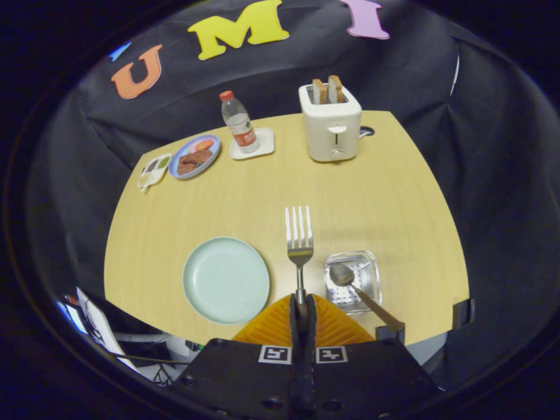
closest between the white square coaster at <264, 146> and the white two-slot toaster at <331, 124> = white two-slot toaster
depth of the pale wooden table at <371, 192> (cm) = 38.6
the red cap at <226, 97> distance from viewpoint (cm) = 33.3
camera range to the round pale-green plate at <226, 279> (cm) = 34.8
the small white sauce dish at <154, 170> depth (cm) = 58.7
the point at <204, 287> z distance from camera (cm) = 34.6
